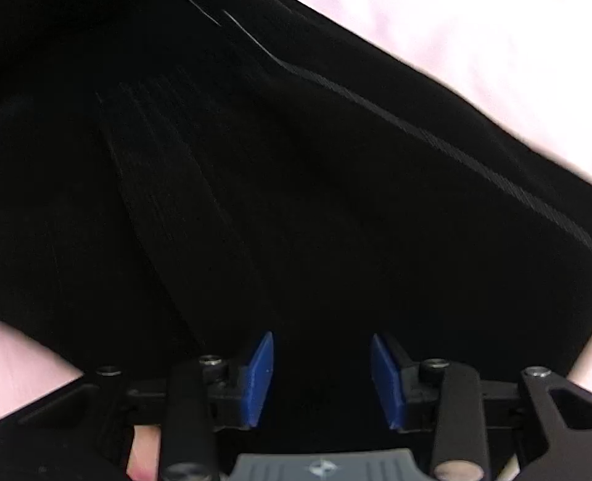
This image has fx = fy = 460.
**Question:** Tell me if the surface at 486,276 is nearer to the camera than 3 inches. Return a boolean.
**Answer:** False

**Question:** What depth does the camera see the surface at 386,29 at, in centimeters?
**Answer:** That's 26.5 centimeters.

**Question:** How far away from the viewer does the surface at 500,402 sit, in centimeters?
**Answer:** Roughly 8.5 centimeters from the viewpoint.

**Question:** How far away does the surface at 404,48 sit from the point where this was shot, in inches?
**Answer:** Around 10.0 inches.

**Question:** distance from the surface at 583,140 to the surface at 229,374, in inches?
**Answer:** Approximately 9.3 inches.

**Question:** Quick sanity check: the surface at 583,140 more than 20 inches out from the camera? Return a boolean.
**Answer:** False

